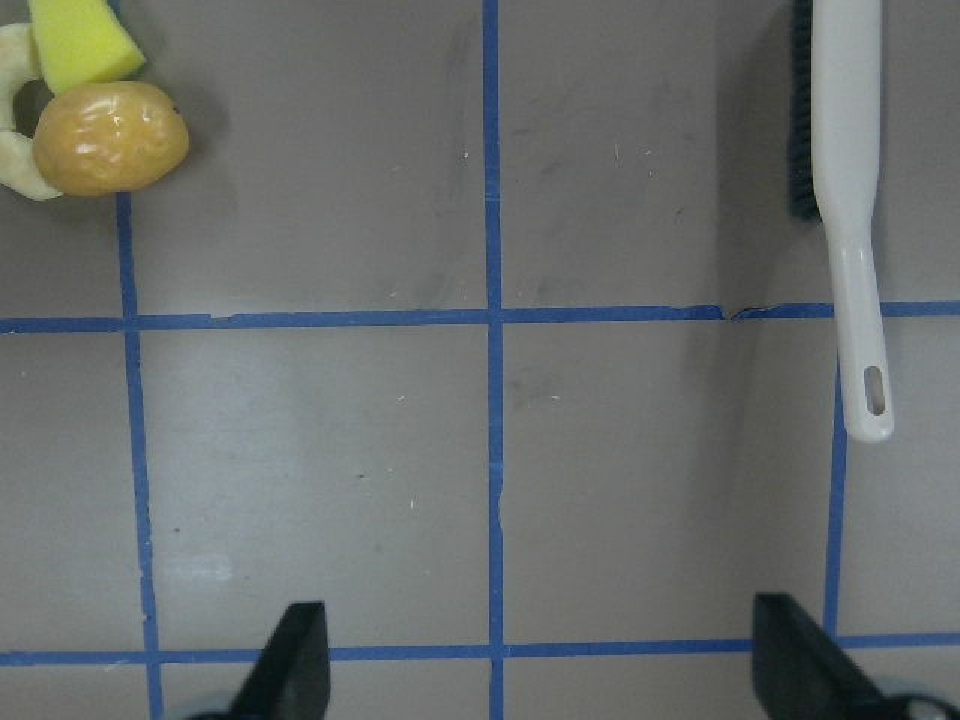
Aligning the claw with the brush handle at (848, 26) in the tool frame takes 198 millimeters to the right and 227 millimeters up.
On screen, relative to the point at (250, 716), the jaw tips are higher.
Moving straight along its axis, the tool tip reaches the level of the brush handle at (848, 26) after 269 millimeters.
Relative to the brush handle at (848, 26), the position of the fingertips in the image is lower.
